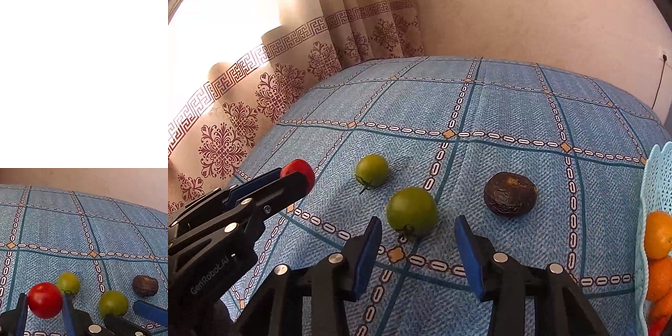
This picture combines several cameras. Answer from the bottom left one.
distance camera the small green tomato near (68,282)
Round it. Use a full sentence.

The small green tomato near (68,282) has a depth from the camera of 18 centimeters.

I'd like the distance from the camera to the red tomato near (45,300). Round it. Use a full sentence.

Seen from the camera, the red tomato near (45,300) lies at a depth of 11 centimeters.

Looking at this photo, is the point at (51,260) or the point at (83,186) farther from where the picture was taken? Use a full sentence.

Of the point at (51,260) and the point at (83,186), the one with the larger depth is the point at (83,186).

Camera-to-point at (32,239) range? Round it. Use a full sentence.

The camera sees the point at (32,239) at a depth of 24 centimeters.

